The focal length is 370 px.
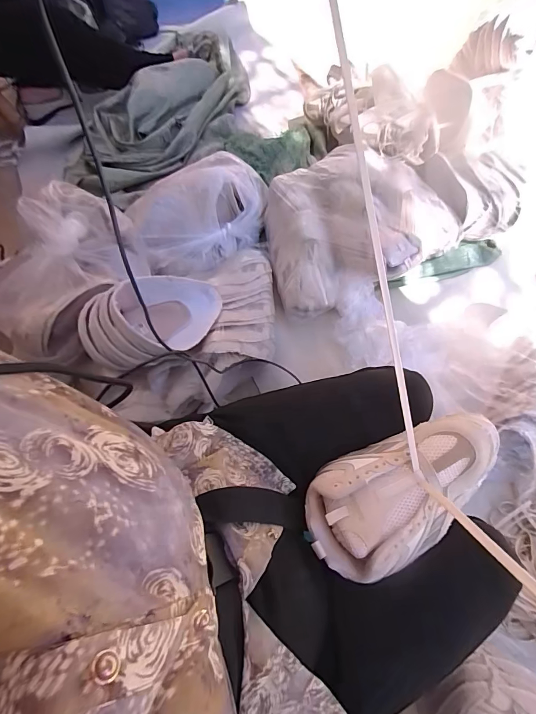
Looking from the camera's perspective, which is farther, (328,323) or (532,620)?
(328,323)

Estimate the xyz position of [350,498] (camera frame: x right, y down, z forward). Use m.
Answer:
(0.087, 0.144, 0.362)

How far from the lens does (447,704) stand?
40.9cm

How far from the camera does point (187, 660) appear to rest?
19.0cm

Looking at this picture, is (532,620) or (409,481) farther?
(532,620)

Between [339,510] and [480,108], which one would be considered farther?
[480,108]

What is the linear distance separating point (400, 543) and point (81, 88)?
166.2 cm

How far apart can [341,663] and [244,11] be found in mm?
2174

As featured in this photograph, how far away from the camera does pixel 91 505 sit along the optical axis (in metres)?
0.189

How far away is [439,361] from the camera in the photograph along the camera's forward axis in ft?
2.764

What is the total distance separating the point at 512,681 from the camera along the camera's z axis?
0.438 metres

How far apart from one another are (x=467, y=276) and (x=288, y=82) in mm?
1049

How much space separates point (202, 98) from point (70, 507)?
4.677 feet

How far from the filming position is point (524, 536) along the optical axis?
0.668 m

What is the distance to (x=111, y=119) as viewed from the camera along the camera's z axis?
1313 mm

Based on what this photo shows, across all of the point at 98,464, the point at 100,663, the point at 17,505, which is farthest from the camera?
the point at 98,464

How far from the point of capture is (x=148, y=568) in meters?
0.196

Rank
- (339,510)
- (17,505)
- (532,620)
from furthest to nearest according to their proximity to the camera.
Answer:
(532,620), (339,510), (17,505)

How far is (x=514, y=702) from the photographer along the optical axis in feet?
1.342

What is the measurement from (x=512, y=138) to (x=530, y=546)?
1008 mm

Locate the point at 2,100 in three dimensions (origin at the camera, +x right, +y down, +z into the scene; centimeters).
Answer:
(-85.3, -84.0, 137.0)

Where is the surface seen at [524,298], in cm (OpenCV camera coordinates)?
(68.2, -15.2, 90.2)

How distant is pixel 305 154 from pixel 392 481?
1125 mm
